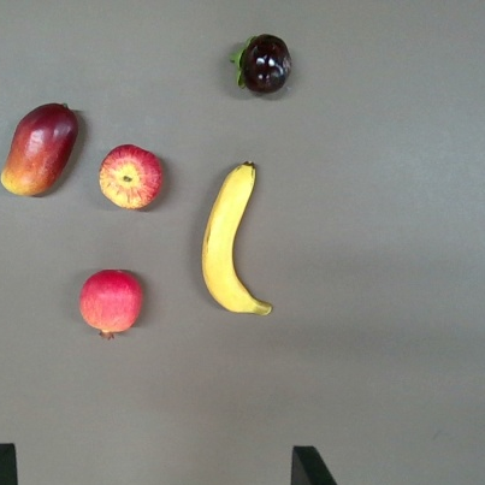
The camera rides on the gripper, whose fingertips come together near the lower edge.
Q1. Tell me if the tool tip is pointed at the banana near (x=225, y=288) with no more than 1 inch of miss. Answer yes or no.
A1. No

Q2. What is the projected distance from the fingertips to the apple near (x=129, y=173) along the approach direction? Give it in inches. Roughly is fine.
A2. 15

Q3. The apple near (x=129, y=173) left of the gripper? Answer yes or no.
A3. Yes

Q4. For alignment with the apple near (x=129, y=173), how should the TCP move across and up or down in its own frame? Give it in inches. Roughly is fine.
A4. left by 2, up by 7

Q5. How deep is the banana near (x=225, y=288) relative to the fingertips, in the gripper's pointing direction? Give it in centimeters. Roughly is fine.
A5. 42

